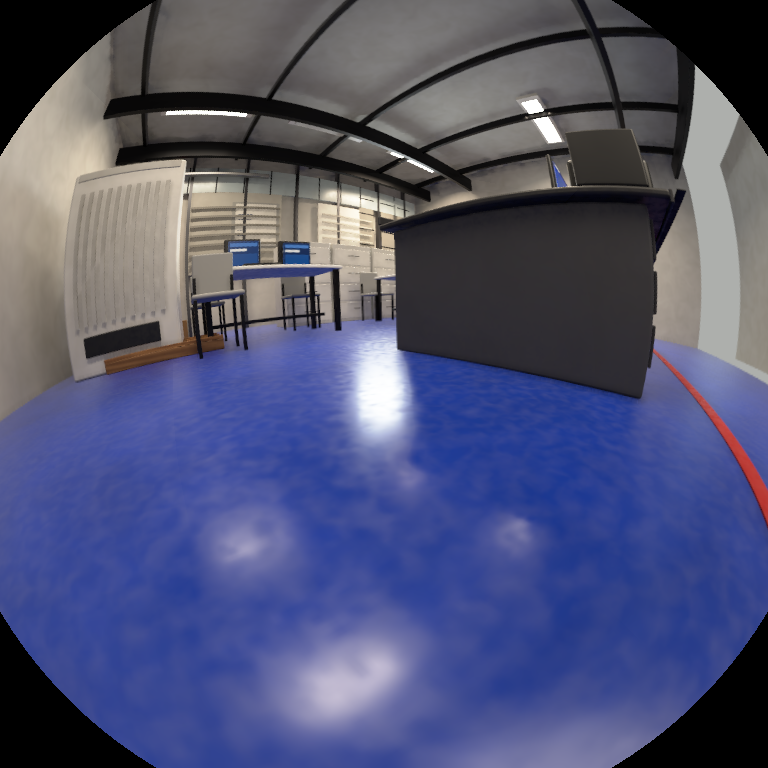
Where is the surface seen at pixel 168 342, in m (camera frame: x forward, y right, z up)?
(1.825, -1.904, 0.367)

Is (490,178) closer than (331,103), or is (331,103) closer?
(331,103)

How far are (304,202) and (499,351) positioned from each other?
673.7 centimetres

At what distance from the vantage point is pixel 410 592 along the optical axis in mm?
225

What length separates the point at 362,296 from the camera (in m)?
4.62

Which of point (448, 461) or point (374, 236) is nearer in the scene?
point (448, 461)

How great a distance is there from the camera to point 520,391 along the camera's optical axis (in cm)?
83.4

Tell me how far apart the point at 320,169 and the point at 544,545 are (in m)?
7.34

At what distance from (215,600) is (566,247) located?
130.3 centimetres

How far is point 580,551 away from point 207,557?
47.8cm

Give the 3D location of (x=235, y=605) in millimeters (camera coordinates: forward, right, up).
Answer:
(188, -160, -238)

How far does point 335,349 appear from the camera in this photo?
68.41 inches

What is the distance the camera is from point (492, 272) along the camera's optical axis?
1047 mm

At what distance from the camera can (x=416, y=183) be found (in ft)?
23.01

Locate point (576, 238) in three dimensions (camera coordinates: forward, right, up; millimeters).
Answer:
(726, 725, 548)

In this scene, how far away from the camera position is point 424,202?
7558 mm

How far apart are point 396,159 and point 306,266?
18.060 feet

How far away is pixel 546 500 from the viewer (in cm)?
33.8

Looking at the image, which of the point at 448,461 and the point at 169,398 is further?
the point at 169,398

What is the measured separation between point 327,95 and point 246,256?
378.4 centimetres

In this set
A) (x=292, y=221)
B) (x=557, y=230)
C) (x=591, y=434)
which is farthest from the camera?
(x=292, y=221)

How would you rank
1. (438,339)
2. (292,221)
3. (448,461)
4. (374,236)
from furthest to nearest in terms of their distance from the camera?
(374,236)
(292,221)
(438,339)
(448,461)

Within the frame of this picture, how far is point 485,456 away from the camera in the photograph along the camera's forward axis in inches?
18.93
